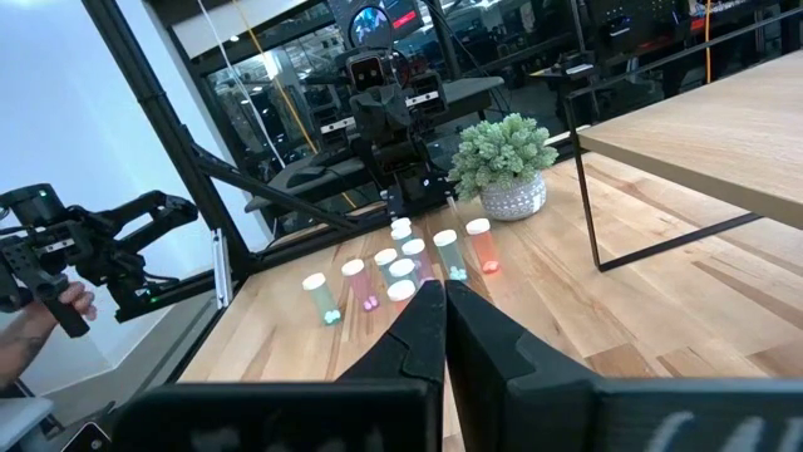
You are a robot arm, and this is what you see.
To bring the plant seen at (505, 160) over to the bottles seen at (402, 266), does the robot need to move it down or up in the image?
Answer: down
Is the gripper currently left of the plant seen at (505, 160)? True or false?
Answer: true
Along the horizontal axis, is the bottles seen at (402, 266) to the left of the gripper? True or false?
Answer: true
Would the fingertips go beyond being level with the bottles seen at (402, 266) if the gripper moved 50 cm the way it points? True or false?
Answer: true
